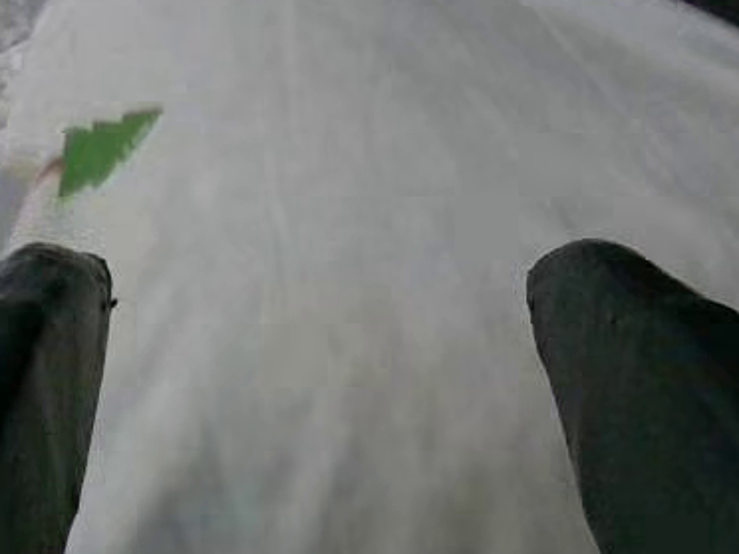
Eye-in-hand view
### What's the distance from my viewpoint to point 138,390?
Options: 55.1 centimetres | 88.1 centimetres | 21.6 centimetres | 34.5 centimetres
21.6 centimetres

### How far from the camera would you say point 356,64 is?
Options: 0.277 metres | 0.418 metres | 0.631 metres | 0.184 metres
0.277 metres

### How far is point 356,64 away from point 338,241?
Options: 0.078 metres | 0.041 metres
0.078 metres

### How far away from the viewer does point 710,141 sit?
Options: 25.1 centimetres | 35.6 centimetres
25.1 centimetres

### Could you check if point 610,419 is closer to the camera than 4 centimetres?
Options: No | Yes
No

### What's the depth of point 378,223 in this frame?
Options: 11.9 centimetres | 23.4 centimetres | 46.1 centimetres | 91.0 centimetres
23.4 centimetres

